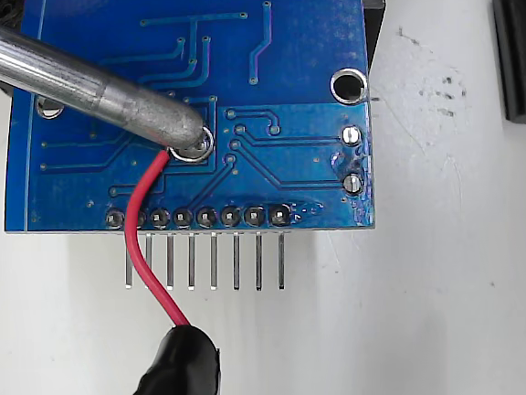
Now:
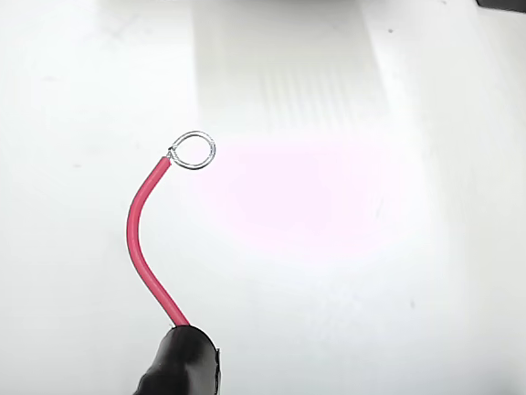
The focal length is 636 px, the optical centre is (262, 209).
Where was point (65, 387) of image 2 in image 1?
out of view
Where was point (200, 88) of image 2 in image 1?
[74, 279]
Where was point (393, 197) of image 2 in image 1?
out of view
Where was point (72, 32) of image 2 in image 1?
out of view
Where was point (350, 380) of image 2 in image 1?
out of view
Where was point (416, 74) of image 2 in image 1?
[374, 268]
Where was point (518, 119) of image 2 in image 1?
[511, 339]
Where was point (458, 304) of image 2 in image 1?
out of view
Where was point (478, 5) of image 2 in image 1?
[507, 119]
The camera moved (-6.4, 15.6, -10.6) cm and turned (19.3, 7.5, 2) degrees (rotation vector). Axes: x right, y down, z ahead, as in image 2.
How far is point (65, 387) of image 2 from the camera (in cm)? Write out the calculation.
Match in image 1: out of view, so can't triangulate
Estimated depth ~ 23.1 cm
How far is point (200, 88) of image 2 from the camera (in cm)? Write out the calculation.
Match in image 1: (74, 279)
Lens distortion: too large to triangulate
Estimated depth ~ 29.4 cm
